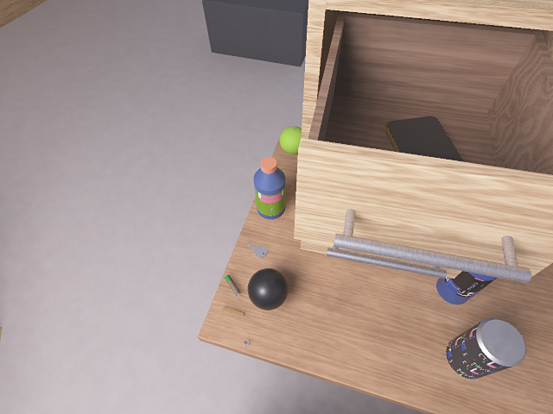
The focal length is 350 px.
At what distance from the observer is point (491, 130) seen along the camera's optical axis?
1.414ft

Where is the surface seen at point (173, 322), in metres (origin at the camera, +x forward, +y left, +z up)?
(1.523, 0.450, -0.502)

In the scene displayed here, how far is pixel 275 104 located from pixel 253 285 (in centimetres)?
189.1

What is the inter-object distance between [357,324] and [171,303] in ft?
3.774

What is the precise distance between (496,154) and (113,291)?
162.8 centimetres

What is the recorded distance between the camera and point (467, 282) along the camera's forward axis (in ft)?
1.871

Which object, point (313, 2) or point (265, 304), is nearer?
point (313, 2)

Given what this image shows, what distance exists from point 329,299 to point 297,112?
5.882 ft

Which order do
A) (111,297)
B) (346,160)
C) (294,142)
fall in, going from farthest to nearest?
(111,297) → (294,142) → (346,160)

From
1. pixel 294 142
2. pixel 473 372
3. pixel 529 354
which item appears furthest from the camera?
pixel 294 142

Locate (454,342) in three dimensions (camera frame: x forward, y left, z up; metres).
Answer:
(0.566, -0.289, -0.220)

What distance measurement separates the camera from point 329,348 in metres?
0.603

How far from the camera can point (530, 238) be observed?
27.2 cm

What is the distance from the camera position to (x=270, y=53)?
8.240 ft

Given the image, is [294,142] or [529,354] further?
[294,142]

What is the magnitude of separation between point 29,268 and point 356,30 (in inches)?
73.67

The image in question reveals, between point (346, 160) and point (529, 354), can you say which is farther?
point (529, 354)

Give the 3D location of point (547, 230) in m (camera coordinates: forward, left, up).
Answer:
(0.260, -0.201, -0.018)

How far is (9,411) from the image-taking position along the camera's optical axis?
4.405 feet

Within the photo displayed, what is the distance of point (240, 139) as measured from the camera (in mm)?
2137

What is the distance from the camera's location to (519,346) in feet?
1.590

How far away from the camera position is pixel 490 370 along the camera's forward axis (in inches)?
19.90

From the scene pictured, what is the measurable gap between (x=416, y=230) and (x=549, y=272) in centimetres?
56.3
